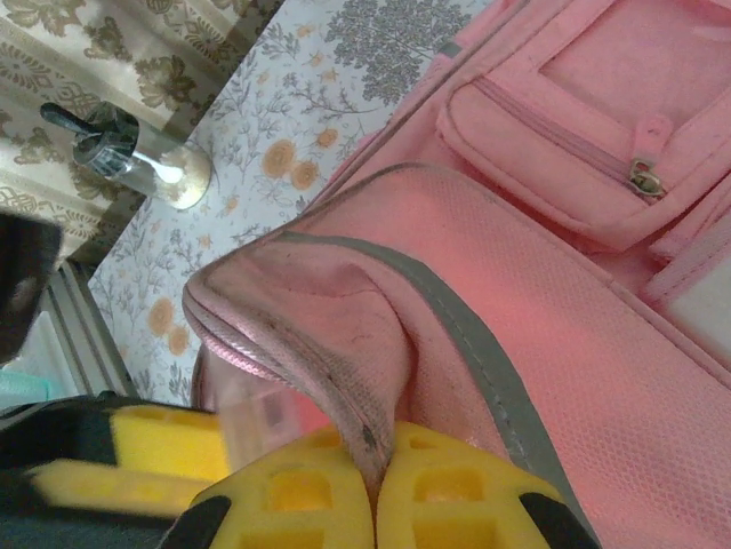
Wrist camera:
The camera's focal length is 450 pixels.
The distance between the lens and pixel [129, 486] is 10 centimetres.
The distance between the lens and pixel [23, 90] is 45 centimetres.
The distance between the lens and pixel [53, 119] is 36 centimetres.
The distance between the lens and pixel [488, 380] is 10 centimetres.
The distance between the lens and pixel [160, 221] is 50 centimetres.
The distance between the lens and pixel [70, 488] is 10 centimetres.
